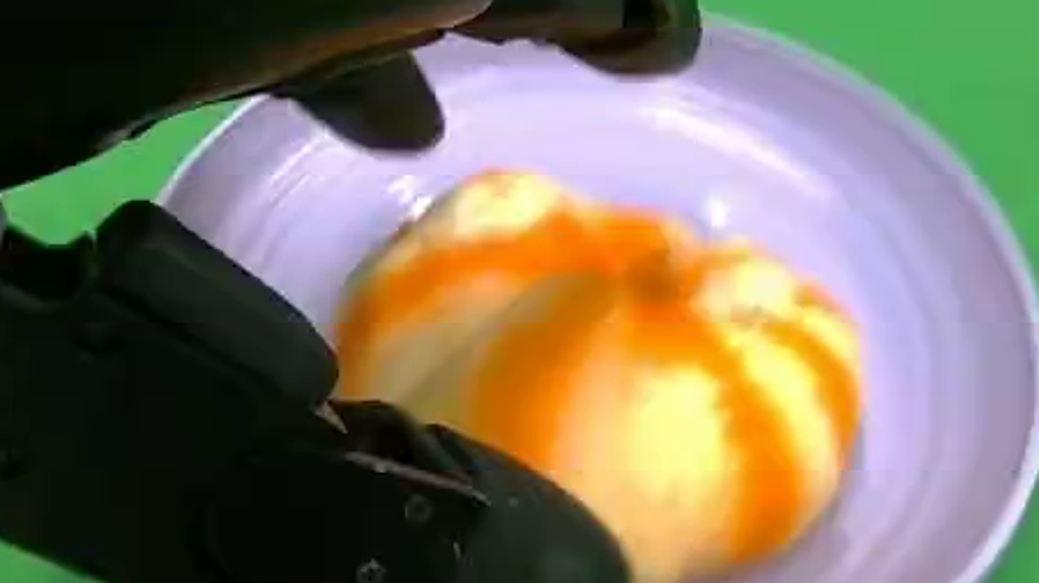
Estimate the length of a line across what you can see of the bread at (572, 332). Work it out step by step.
Physical size ≈ 10.2 cm
Opposite edges: (416, 222), (824, 511)
Size in the image = sqrt((824 - 416)^2 + (511 - 222)^2) = 500 px
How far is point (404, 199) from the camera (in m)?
0.245
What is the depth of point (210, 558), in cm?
9.4
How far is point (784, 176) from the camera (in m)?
0.249
